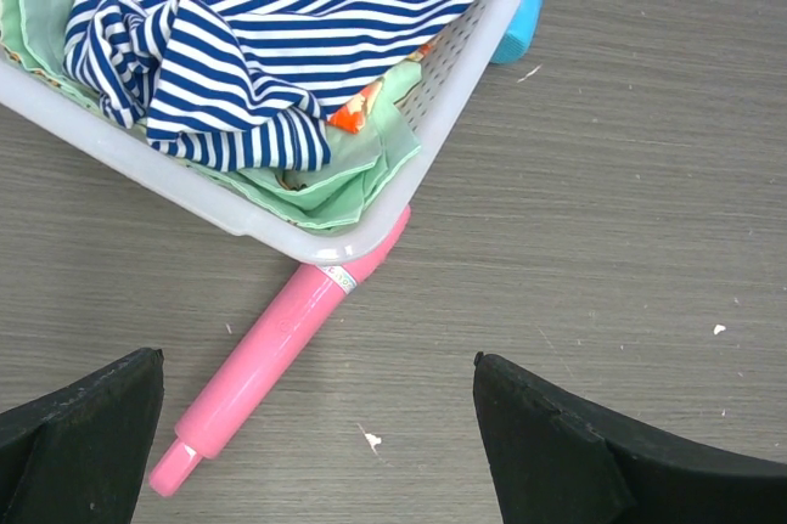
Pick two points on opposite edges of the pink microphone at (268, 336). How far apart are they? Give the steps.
True size: about 3.2 cm
Endpoints: (254, 324), (294, 358)
Size in the image = sqrt((294 - 254)^2 + (358 - 324)^2) = 52 px
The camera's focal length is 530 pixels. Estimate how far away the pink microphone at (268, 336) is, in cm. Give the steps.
Distance = focal length * true size / size in the image = 530 * 3.2 / 52 = 32.6 cm
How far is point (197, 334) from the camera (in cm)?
34.3
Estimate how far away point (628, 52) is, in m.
0.402
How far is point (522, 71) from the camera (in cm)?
38.8
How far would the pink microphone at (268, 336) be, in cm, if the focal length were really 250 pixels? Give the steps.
Distance = focal length * true size / size in the image = 250 * 3.2 / 52 = 15.4 cm
